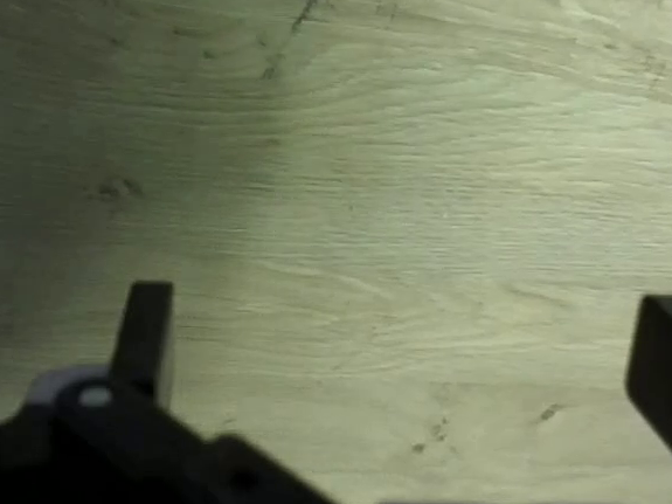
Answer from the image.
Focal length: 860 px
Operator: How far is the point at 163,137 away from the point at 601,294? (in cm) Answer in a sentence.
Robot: In the real scene, the point at 163,137 and the point at 601,294 are separated by 26 cm, point to point.
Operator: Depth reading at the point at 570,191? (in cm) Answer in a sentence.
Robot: The z-distance from the camera to the point at 570,191 is 43 cm.
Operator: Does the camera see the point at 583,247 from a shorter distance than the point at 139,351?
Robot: No
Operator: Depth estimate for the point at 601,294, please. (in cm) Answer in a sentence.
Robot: The estimated depth of the point at 601,294 from the camera is 48 cm.
